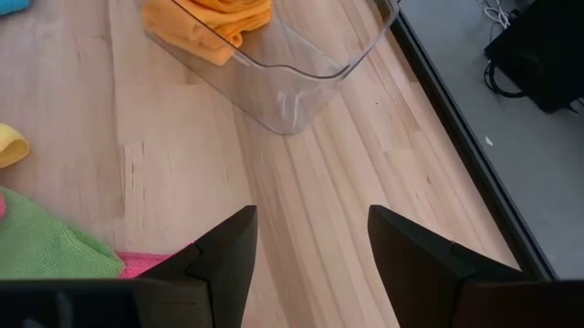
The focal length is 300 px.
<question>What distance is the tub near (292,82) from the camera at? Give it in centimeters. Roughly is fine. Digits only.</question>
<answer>36</answer>
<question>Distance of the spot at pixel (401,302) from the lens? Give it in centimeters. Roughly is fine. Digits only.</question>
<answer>8</answer>
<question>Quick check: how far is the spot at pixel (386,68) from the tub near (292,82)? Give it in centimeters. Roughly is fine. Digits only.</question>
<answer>15</answer>
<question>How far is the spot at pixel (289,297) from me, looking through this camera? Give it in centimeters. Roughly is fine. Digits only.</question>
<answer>26</answer>
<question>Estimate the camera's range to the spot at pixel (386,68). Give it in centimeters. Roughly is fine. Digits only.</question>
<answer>42</answer>
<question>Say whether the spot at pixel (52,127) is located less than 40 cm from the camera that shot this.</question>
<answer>Yes</answer>
